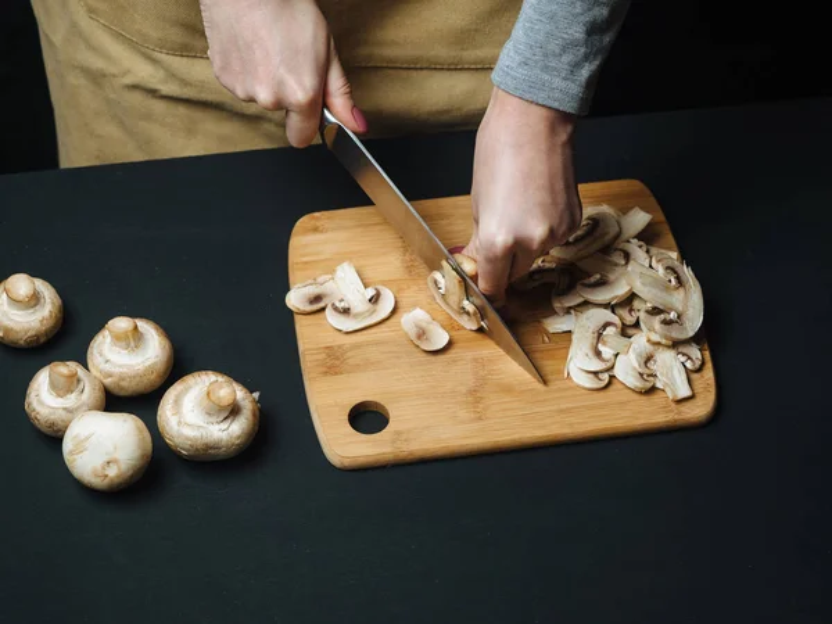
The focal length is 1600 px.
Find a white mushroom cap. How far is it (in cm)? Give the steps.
Position in the image: (208, 416)
Edge pixels: (157, 416), (258, 418)
Apparent size = sqrt((258 - 157)^2 + (418 - 416)^2) = 101 px
True size ≈ 6.0 cm
Distance from the camera = focal length * true size / apparent size = 1600 * 6.0 / 101 = 95.0 cm
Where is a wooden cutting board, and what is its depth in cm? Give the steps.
Position in the image: (472, 364)
Edge pixels: (297, 326), (713, 397)
Apparent size = sqrt((713 - 297)^2 + (397 - 326)^2) = 422 px
True size ≈ 26.6 cm
Distance from the camera = focal length * true size / apparent size = 1600 * 26.6 / 422 = 100.9 cm
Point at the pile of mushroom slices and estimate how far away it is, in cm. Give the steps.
Position in the image: (623, 305)
Edge pixels: (578, 229), (678, 400)
Apparent size = sqrt((678 - 578)^2 + (400 - 229)^2) = 198 px
True size ≈ 12.8 cm
Distance from the camera = focal length * true size / apparent size = 1600 * 12.8 / 198 = 103.4 cm
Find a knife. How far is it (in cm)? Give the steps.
Position in the image: (415, 229)
Edge pixels: (323, 110), (542, 382)
Apparent size = sqrt((542 - 323)^2 + (382 - 110)^2) = 349 px
True size ≈ 22.8 cm
Distance from the camera = focal length * true size / apparent size = 1600 * 22.8 / 349 = 104.5 cm
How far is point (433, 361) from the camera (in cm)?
101.8
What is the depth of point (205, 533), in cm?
94.7
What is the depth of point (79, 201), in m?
1.107
